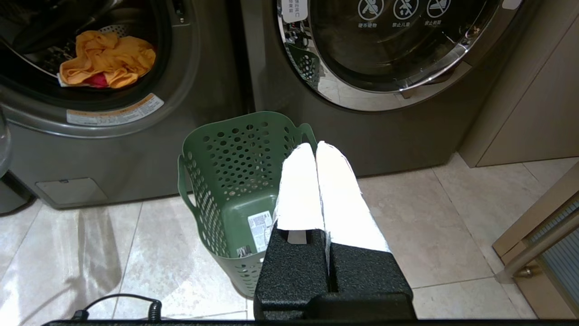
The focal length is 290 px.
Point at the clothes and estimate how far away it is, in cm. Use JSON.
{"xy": [106, 59], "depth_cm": 78.6}
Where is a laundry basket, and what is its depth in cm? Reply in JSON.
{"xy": [226, 180], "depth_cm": 87.4}
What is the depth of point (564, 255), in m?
0.629
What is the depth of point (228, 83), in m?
0.727
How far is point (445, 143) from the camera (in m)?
0.923
